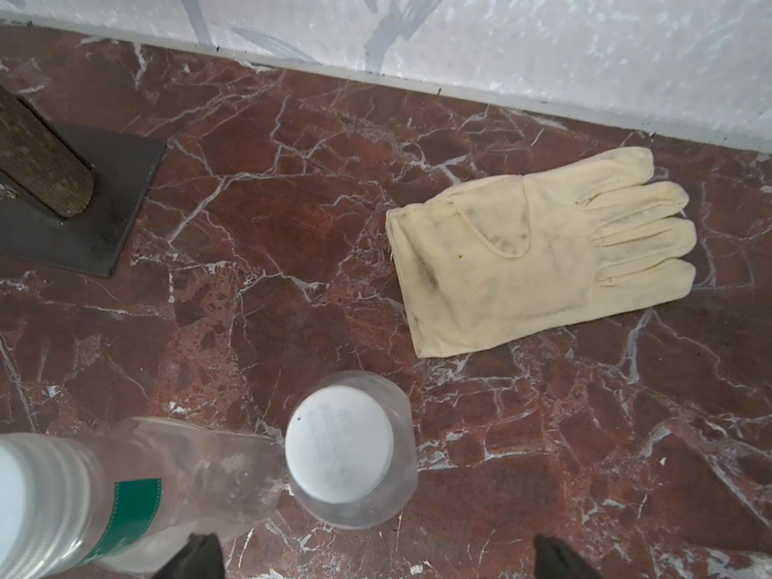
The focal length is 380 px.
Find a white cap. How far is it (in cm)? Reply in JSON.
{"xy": [339, 435], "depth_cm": 13.7}
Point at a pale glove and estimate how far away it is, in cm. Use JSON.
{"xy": [558, 247], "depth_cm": 32.2}
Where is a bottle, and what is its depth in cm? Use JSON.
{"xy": [13, 507], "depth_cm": 9.9}
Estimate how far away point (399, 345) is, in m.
0.315
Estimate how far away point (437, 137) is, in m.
0.367
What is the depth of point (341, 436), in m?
0.137
